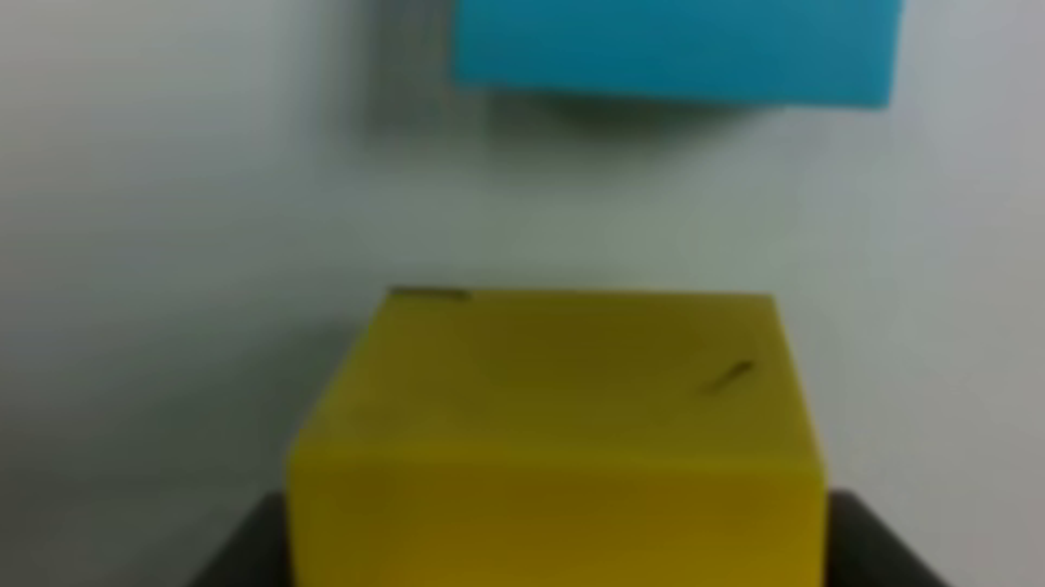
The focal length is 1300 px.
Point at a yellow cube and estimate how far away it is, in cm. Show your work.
Location: (558, 492)
Endpoints: (293, 532), (822, 532)
Apparent span = 822 - 293 = 529 px
Real span ≈ 3.9 cm
Depth = focal length * real span / apparent span = 1300 * 3.9 / 529 = 9.6 cm
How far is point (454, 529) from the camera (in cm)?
9.6
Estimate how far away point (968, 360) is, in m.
0.169
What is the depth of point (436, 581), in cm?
9.7
